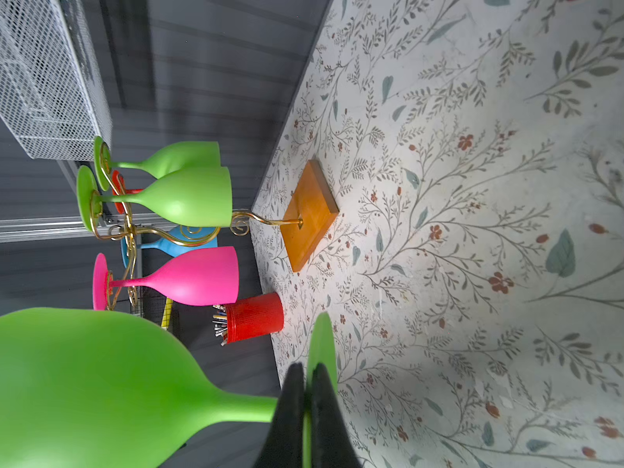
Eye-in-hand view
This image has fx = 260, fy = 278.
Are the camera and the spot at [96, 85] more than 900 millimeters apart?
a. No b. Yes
a. No

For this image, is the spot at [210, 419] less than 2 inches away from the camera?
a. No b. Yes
a. No

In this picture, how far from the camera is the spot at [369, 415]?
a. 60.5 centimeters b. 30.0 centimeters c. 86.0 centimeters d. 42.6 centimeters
d. 42.6 centimeters

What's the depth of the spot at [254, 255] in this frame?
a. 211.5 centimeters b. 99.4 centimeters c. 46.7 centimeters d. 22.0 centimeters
b. 99.4 centimeters

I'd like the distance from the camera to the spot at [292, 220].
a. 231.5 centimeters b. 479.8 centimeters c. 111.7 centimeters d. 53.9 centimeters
d. 53.9 centimeters

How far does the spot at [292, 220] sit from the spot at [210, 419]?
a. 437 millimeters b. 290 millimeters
a. 437 millimeters

